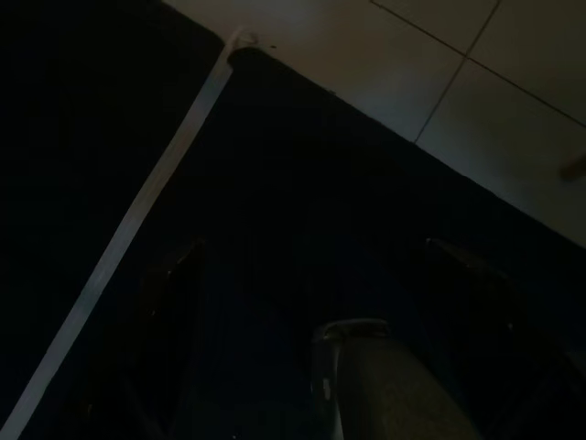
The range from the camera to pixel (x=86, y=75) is 61.4 cm.
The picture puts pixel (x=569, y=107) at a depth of 62.2 cm.
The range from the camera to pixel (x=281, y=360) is 59.9 cm.
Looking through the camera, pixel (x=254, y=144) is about 61.2 cm away.
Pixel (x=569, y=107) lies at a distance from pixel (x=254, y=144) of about 54.1 cm.
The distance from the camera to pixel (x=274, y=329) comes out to 60.2 cm.
